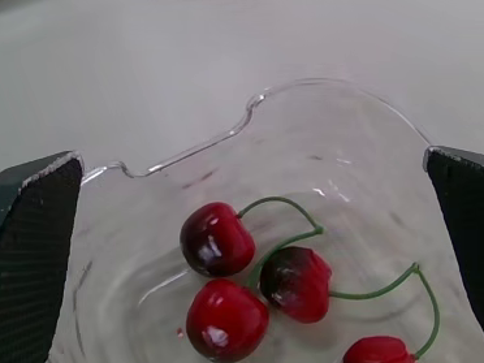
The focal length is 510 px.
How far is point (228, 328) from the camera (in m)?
0.20
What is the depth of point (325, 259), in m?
0.23
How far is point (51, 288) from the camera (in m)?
0.08
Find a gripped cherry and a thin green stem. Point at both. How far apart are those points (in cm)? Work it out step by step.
Gripped cherry: at (216, 245), depth ≈ 22.2 cm
Thin green stem: at (396, 284), depth ≈ 22.5 cm
Difference in the image plane ≈ 8.1 cm
Depth difference = 22.5 − 22.2 = 0.3 cm
Distance = √(difference in the image plane² + depth difference²) = √(8.1² + 0.3²) = 8.1 cm
